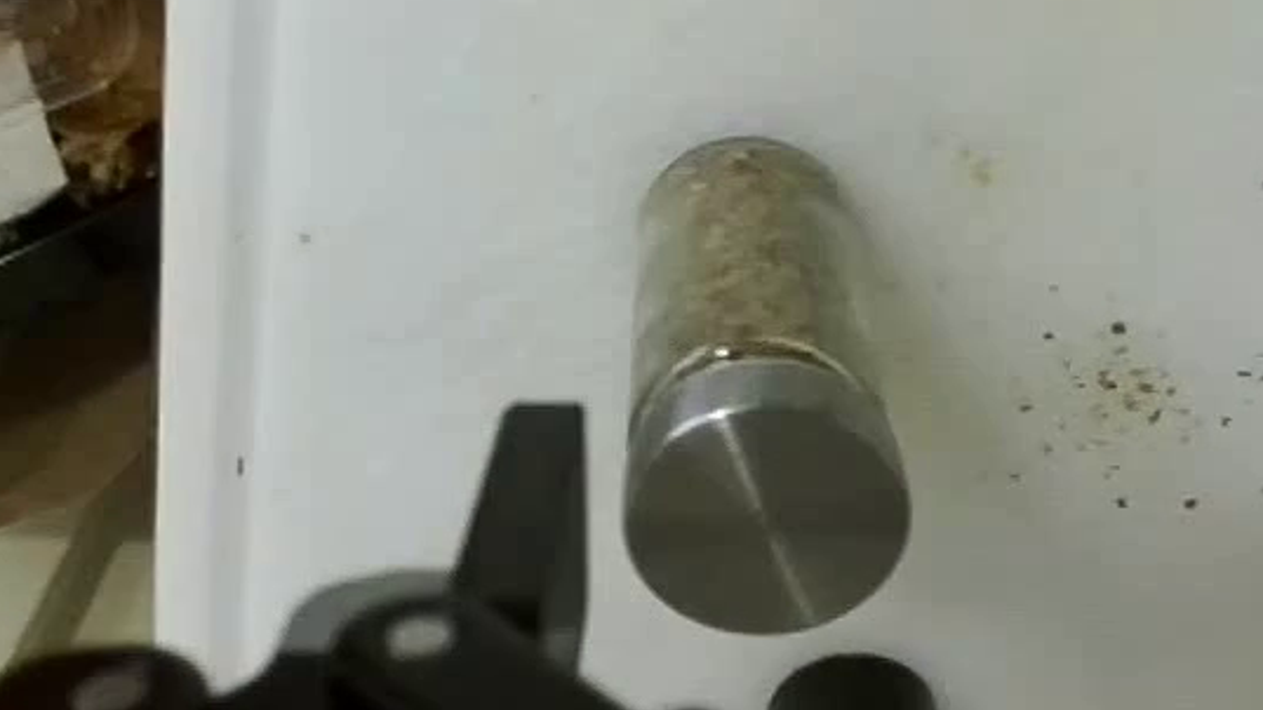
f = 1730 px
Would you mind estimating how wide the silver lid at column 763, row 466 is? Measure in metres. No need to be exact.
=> My estimate is 0.04 metres.
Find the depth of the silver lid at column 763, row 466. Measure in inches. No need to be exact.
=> About 10 inches from the camera.
